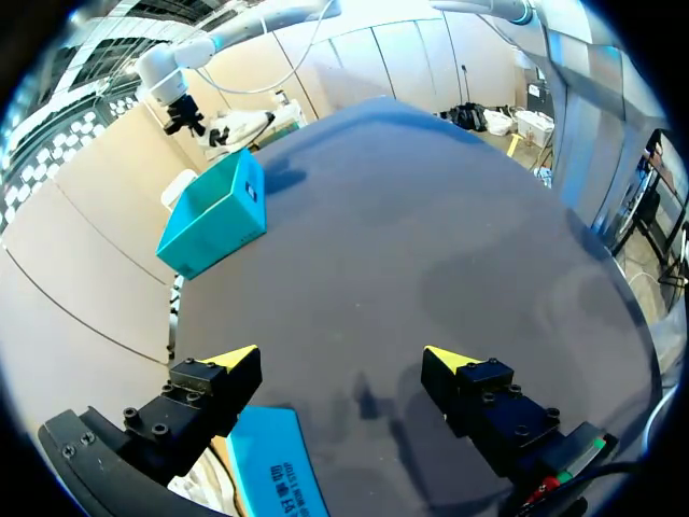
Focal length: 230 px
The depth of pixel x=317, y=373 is 31.0 cm.
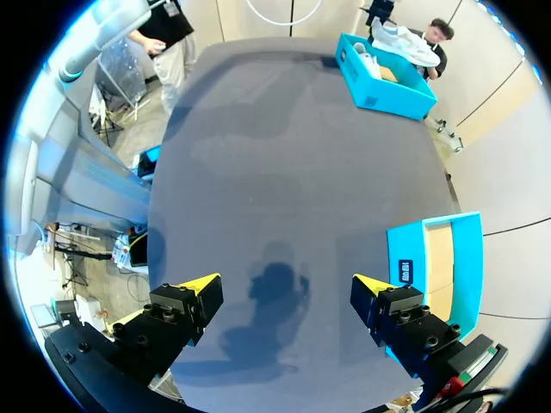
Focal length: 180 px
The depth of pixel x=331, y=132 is 47.4 cm.
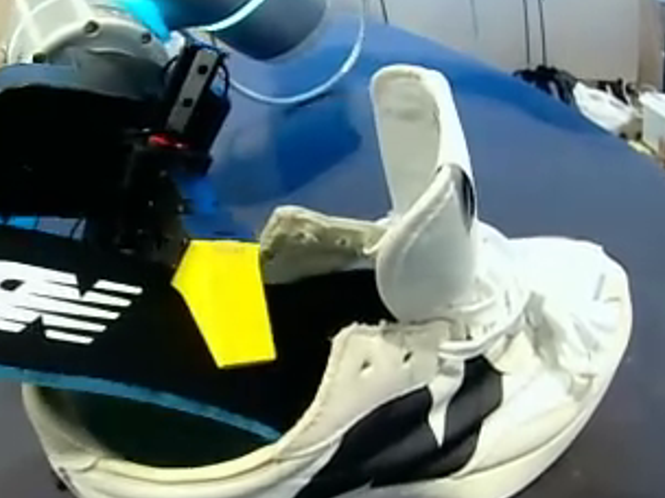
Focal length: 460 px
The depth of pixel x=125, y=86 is 18.0 cm.
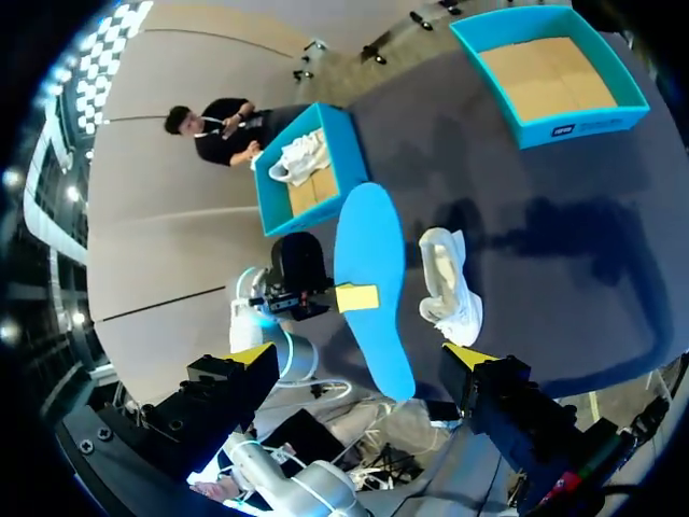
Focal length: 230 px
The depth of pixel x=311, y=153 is 61.4 cm.
